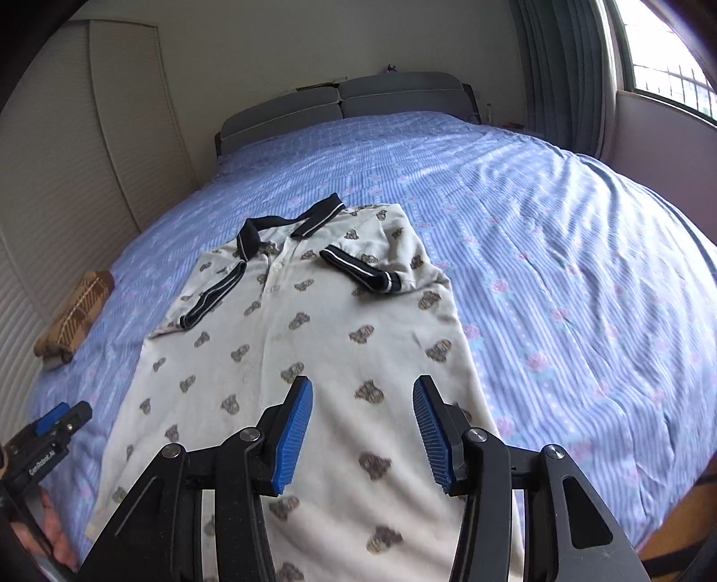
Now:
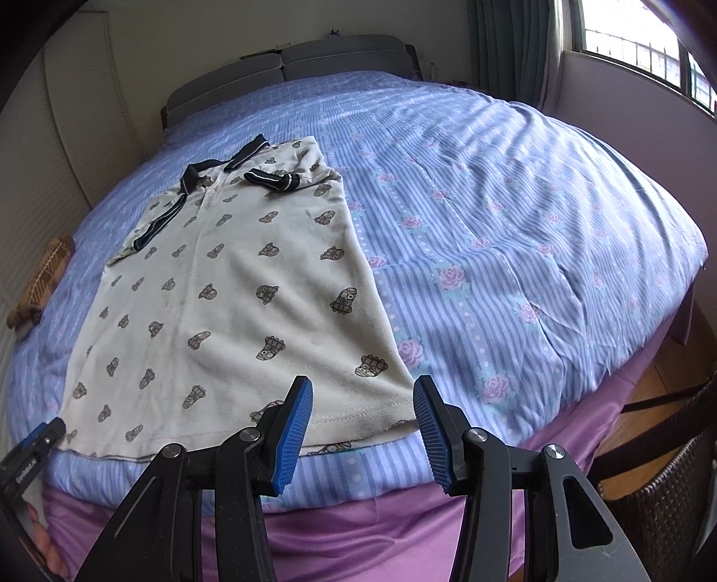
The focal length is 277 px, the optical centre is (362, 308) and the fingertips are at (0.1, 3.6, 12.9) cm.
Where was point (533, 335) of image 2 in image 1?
[631, 498]
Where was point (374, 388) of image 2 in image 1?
out of view
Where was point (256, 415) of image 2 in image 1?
out of view
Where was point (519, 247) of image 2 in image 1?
[636, 397]
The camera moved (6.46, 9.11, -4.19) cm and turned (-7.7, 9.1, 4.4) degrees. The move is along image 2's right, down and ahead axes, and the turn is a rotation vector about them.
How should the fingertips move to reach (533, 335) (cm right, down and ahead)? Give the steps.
Match in image 1: (631, 498)
Lens distortion: too large to triangulate
Depth ≈ 17.6 cm
Right of the camera ≈ 12.6 cm
Down from the camera ≈ 2.0 cm
From the fingertips = (right, down, depth) − fingertips = (12.6, 2.0, 17.6) − (0.1, 3.6, 12.9) = (12.5, -1.6, 4.7) cm
If I closed now, would that point be between the fingertips? no
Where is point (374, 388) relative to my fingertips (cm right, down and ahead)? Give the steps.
Match in image 1: out of view, so can't triangulate
Depth ≈ 15.3 cm
Right of the camera ≈ 0.7 cm
Down from the camera ≈ 4.6 cm
From the fingertips = (right, down, depth) − fingertips = (0.7, 4.6, 15.3) − (0.1, 3.6, 12.9) = (0.6, 1.0, 2.4) cm
If I closed now, would that point be between the fingertips? no
